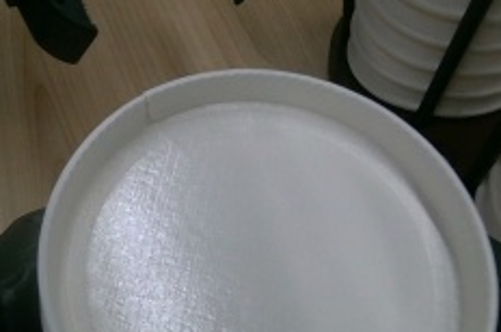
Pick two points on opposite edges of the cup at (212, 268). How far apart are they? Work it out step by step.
Actual span: about 7.2 cm
Edges: (39, 268), (493, 268)
Span in pixels = 493 - 39 = 454 px
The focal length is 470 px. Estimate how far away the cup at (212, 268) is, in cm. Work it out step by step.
Depth = focal length * actual span / span in pixels = 470 * 7.2 / 454 = 7.5 cm
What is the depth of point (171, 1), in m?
0.298
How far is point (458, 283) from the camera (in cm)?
7.8
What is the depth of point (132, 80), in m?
0.274
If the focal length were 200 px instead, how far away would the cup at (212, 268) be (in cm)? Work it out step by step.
Depth = focal length * actual span / span in pixels = 200 * 7.2 / 454 = 3.2 cm
